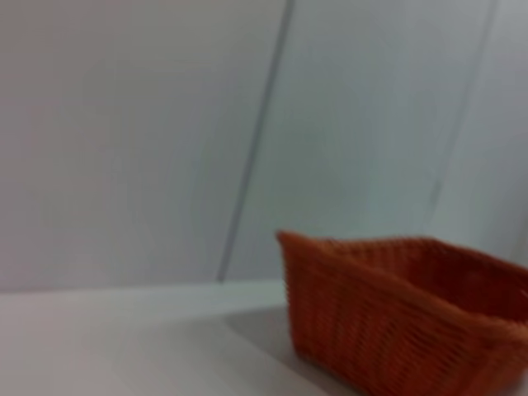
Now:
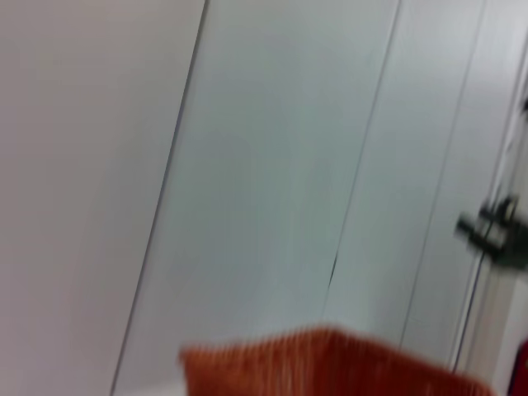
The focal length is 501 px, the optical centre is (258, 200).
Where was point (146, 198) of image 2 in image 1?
[266, 156]
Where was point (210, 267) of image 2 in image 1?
[324, 225]
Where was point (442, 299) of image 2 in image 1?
out of view
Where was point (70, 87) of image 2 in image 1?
[202, 55]
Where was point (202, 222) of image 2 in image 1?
[317, 181]
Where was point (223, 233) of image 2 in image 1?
[337, 193]
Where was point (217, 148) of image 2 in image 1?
[331, 110]
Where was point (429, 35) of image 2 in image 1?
out of view
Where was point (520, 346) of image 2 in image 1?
out of view
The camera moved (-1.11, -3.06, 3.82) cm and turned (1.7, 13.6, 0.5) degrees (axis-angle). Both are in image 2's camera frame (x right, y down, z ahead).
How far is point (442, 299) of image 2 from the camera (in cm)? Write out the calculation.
Same point in image 1: out of view, so can't triangulate
Depth by eye ≈ 110.7 cm
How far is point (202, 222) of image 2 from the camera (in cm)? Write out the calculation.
Same point in image 1: (317, 181)
Lens distortion: small
Corrected for the turn = (317, 181) rotated by (-1.7, -13.6, -0.5) degrees = (197, 196)
Shift in y = 196 − 222 = -26 px
Pixels from centre = 196 − 200 = -4 px
Depth = (focal length × move down − pixels from centre × move ahead) / shift = (501 × (-3.06) − (-4) × 3.82) / (-26) = (-1533.06 − (-15.28)) / (-26) = -1517.78 / (-26) = 58.4 cm
